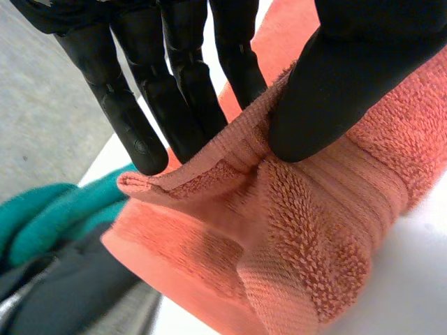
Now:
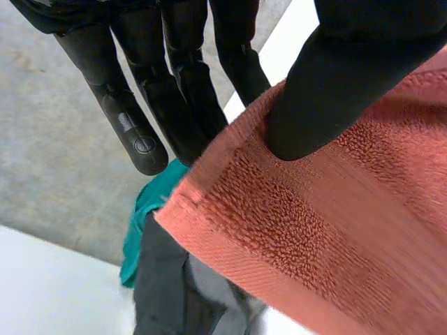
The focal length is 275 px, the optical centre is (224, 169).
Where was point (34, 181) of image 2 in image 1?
out of view
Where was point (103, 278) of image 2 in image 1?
out of view
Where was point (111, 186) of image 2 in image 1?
out of view
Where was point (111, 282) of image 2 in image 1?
out of view
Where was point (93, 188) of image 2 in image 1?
out of view
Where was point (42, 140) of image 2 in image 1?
out of view
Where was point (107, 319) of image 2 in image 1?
out of view
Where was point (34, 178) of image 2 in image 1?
out of view
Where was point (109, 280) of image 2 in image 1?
out of view
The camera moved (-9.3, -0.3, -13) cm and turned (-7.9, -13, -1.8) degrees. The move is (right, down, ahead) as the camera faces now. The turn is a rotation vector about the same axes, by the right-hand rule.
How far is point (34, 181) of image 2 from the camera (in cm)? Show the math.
Same point in image 1: out of view, so can't triangulate
Depth by eye ≈ 58.6 cm
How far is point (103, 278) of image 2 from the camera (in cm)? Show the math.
Same point in image 1: out of view, so can't triangulate
Depth by eye ≈ 61.6 cm
